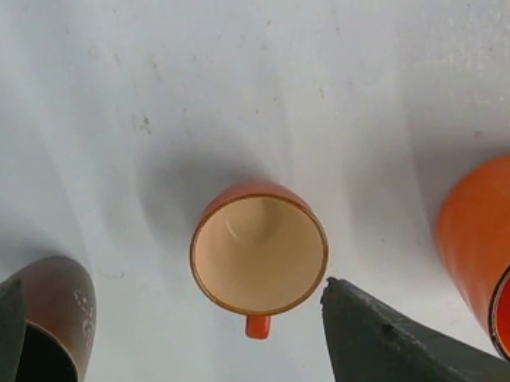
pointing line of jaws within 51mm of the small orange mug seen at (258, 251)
no
